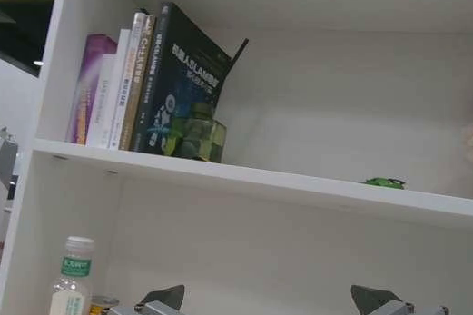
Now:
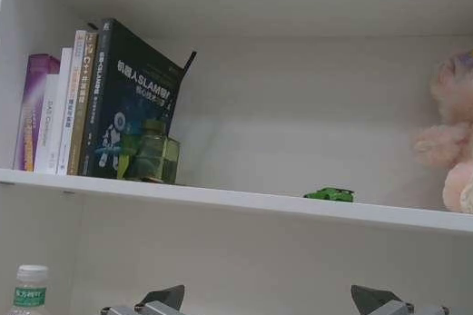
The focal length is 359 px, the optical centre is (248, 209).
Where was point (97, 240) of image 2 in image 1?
[135, 220]
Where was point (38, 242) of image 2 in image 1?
[81, 218]
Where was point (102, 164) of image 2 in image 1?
[151, 144]
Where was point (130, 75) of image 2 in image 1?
[183, 59]
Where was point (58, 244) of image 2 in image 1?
[99, 222]
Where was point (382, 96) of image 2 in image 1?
[431, 93]
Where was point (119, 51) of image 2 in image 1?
[174, 34]
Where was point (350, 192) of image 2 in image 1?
[401, 183]
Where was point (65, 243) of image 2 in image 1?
[105, 222]
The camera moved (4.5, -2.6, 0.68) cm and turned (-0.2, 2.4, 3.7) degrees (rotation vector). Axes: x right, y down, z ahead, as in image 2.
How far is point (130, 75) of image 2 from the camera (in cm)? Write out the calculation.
In image 1: (183, 59)
Lens distortion: small
Corrected for the turn = (183, 59) rotated by (0.2, -2.4, -3.7) degrees = (158, 61)
Shift in x = 158 − 130 = 28 px
Pixels from centre = 158 − 248 = -90 px
Depth = (focal length × move right − pixels from centre × move ahead) / shift = (359 × 4.5 − (-90) × 0.68) / 28 = (1615.5 − (-61.2)) / 28 = 1676.7 / 28 = 59.9 cm
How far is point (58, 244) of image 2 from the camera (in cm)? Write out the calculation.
In image 1: (99, 222)
Lens distortion: small
Corrected for the turn = (99, 222) rotated by (0.2, -2.4, -3.7) degrees = (82, 231)
Shift in x = 82 − 58 = 24 px
Pixels from centre = 82 − 248 = -166 px
Depth = (focal length × move right − pixels from centre × move ahead) / shift = (359 × 4.5 − (-166) × 0.68) / 24 = (1615.5 − (-112.88)) / 24 = 1728.38 / 24 = 72.0 cm
